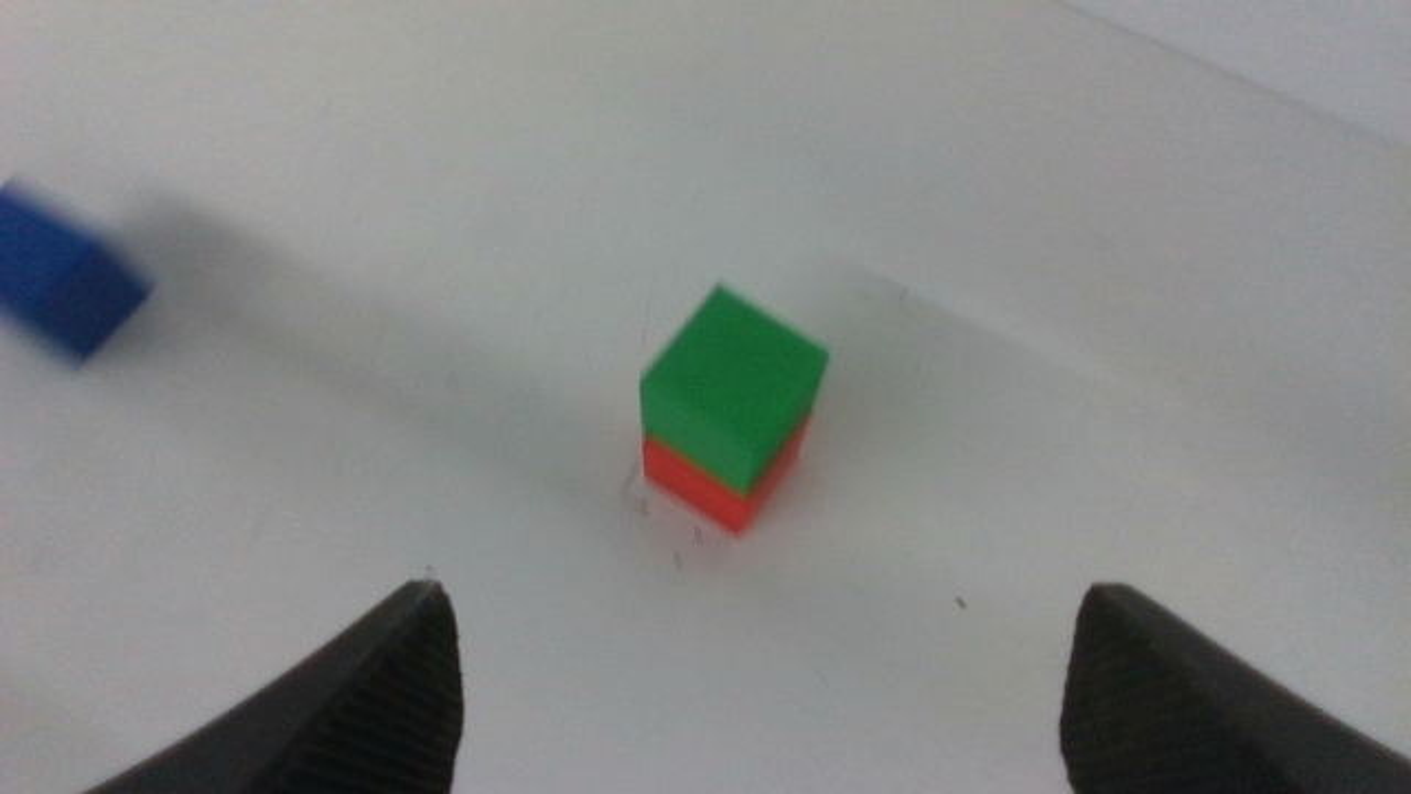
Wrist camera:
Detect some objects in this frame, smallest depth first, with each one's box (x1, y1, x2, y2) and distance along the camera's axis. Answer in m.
- green cube: [639, 287, 829, 494], 0.344 m
- blue cube: [0, 185, 150, 360], 0.420 m

